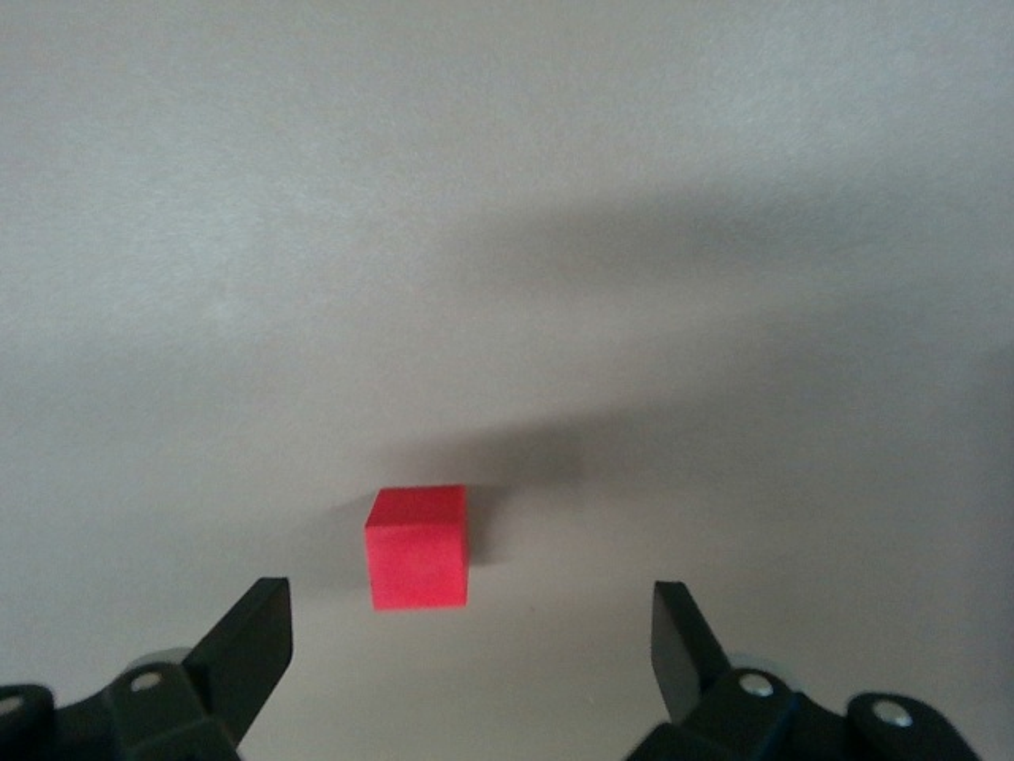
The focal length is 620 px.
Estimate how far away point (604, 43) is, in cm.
20.2
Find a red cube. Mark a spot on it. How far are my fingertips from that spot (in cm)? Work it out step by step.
Where the fingertips would meet: at (473, 619), depth ≈ 16.4 cm
Red cube: at (417, 527), depth ≈ 20.4 cm
Forward = object depth − fingertip depth = 20.4 − 16.4 = 4.0 cm
Right of the fingertips ≈ -2.1 cm
Down from the fingertips ≈ -1.6 cm
Straight-line distance = √(forward² + right² + down²) = √(4.0² + (-2.1)² + (-1.6)²) = 4.8 cm
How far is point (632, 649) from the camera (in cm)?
25.7
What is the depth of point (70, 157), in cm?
20.8
